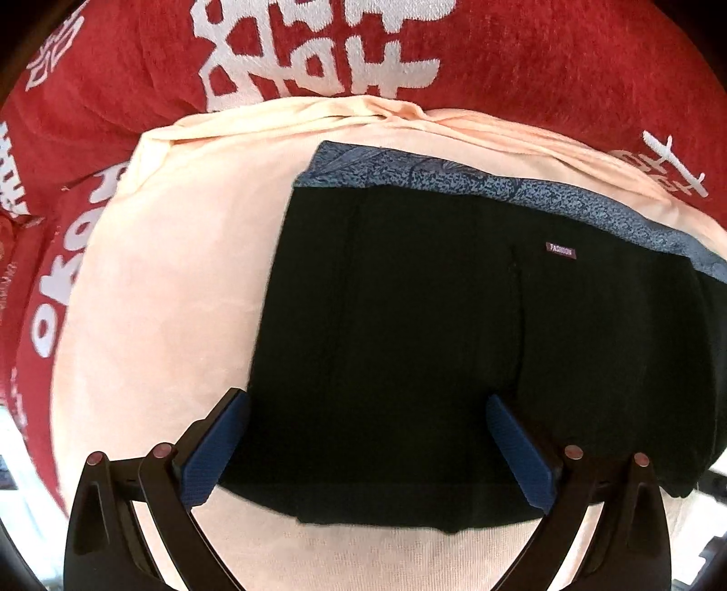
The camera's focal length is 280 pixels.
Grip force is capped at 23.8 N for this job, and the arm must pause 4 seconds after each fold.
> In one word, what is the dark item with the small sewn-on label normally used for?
Wearing
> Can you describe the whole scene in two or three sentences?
A black fabric item with a patterned grey band along its top edge lies on a pale peach cloth. Behind it and to the left is red fabric with white lettering. Parts of a dark gripper with blue pads show at the bottom of the view.
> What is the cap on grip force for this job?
The grip force is capped at 23.8 N.
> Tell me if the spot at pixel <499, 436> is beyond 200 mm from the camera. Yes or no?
no
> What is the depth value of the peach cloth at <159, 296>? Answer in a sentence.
The z-distance from the camera to the peach cloth at <159, 296> is 134 mm.
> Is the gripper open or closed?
It is open.
